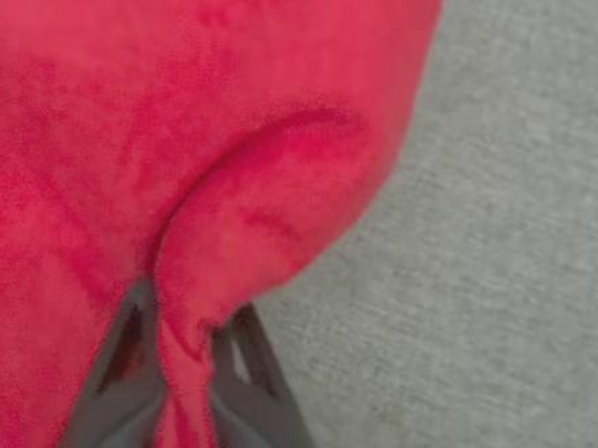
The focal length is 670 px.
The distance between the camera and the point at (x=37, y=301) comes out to 122mm.
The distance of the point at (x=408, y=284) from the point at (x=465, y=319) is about 13mm.
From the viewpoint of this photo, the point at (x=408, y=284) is 142mm away.
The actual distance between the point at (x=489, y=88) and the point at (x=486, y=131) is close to 11mm.
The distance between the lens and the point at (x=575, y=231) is 152mm.
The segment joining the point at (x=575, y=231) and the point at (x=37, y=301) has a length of 115mm.
